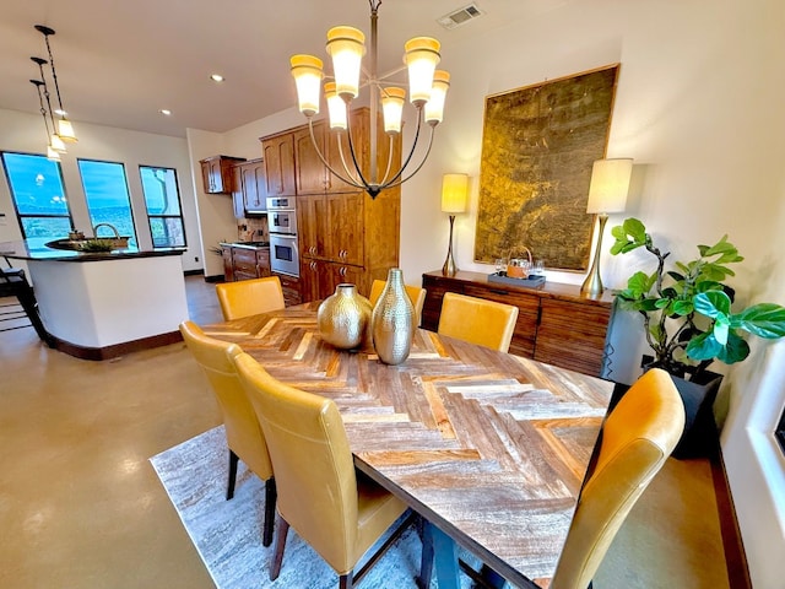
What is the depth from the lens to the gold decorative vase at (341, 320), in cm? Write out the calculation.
Edges: (344, 283), (344, 350)
True size parallel to the image plane ≈ 30.9 cm
Size in the image = 350 - 283 = 67 px
Focal length ≈ 330 px
Depth = focal length · true size / size in the image = 330 · 30.9 / 67 = 152.2 cm
